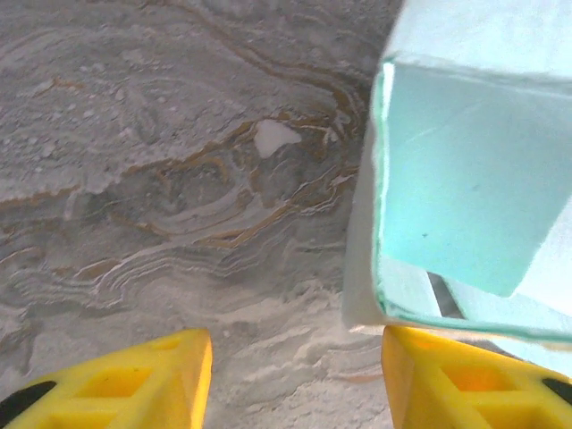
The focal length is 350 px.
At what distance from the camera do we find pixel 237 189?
0.156m

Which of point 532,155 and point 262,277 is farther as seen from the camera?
point 262,277

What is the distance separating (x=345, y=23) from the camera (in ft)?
0.617

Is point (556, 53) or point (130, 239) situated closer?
point (556, 53)

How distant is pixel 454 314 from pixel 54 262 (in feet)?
0.560

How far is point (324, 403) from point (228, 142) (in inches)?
4.69

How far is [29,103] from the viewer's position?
0.492 feet

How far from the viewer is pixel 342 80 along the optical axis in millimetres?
179

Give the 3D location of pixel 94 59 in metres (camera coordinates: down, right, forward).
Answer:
(-0.072, -0.090, 0.160)

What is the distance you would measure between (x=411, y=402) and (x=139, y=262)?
113 mm

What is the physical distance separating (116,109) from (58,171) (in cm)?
3.6

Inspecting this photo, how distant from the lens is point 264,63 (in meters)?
0.174

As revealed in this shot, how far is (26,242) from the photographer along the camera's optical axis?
0.449 ft

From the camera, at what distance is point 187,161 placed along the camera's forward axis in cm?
15.5

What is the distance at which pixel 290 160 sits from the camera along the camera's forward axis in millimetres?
164

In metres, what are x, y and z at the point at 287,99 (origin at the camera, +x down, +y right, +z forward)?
(-0.056, -0.001, 0.171)

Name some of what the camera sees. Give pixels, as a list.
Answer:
- paper box (465,179)

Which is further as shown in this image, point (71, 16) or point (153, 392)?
point (71, 16)
